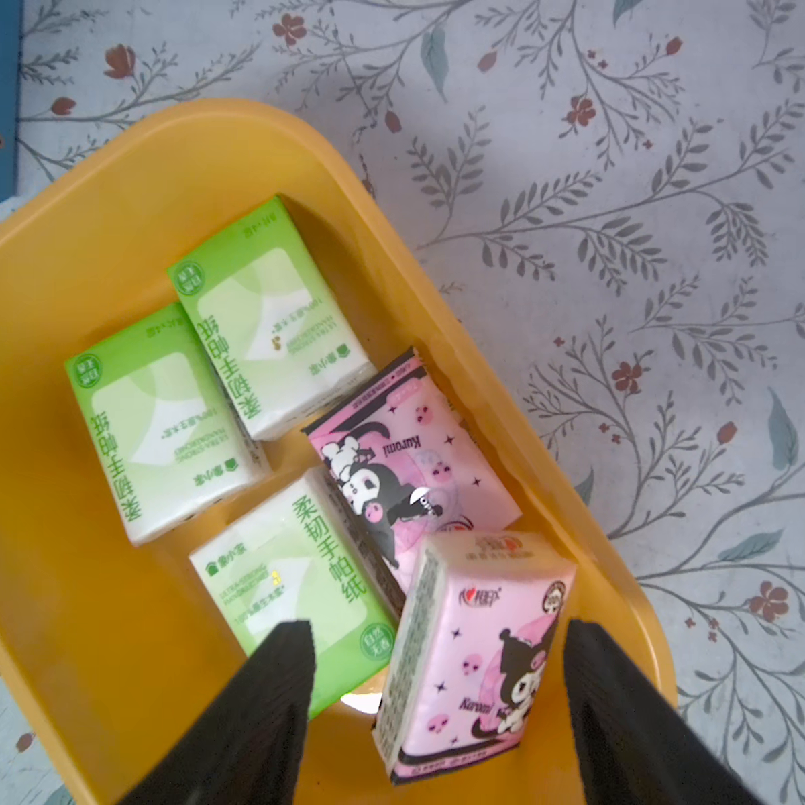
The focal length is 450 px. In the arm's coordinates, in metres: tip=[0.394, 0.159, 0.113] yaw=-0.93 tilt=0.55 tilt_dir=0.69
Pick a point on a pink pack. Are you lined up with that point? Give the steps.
Pink pack: at (467, 656)
Spot straight below the gripper: (442, 596)
Gap right in the image ≈ 0.007 m
Gap up in the image ≈ -0.019 m
Image right, in the arm's axes = (cos(yaw), sin(yaw)) = (cos(-0.93), sin(-0.93)) = (0.598, -0.802)
Image up, in the arm's axes = (-sin(yaw), cos(yaw)) = (0.802, 0.598)
Move = gap right * image right + gap up * image up = 0.007 * (0.598, -0.802) + (-0.019) * (0.802, 0.598) = (-0.011, -0.017) m
New position = tip + move = (0.394, 0.159) + (-0.011, -0.017) = (0.383, 0.142) m
Length of the move = sqrt((-0.011)^2 + (-0.017)^2) = 0.02025 m
Lined up (within 0.02 m)? 0.02025 >= 0.02, so no
